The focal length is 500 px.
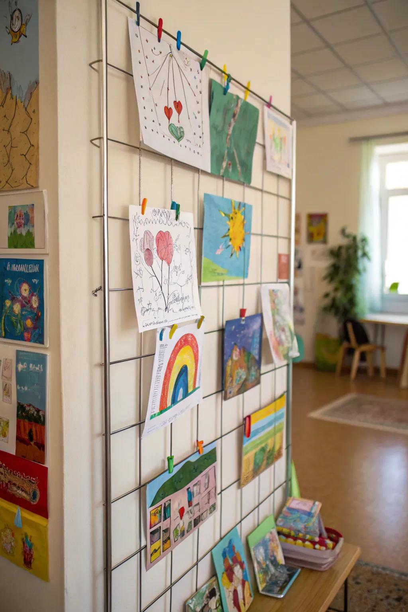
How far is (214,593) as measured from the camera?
1.36 metres

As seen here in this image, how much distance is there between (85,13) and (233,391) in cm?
100

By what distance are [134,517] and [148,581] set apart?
0.58 feet

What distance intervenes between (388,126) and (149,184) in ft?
17.5

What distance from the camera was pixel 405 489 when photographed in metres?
2.88

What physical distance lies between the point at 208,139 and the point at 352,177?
16.7 ft

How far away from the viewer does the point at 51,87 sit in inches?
35.7

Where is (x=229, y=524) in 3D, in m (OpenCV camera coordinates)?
(0.07, 0.65, 1.48)

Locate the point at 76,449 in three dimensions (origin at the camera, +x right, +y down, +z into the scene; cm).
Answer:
(-25, 28, 96)

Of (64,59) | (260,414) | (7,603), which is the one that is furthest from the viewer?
(260,414)

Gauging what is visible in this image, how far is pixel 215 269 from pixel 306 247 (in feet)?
16.8

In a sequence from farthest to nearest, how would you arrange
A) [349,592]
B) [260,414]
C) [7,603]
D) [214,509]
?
[349,592] > [260,414] > [214,509] > [7,603]

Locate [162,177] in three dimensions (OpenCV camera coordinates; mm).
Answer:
(-95, -294, 1146)

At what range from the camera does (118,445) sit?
105 centimetres

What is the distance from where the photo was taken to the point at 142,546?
1.12 metres

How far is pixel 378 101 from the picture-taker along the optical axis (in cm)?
538

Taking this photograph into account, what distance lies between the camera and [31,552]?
3.36ft

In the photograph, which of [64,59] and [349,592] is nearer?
[64,59]

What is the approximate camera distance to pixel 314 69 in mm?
4402

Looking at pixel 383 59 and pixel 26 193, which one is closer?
pixel 26 193

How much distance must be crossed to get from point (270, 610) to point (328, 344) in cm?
469

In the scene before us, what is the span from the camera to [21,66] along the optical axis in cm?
97

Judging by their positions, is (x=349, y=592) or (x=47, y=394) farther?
(x=349, y=592)
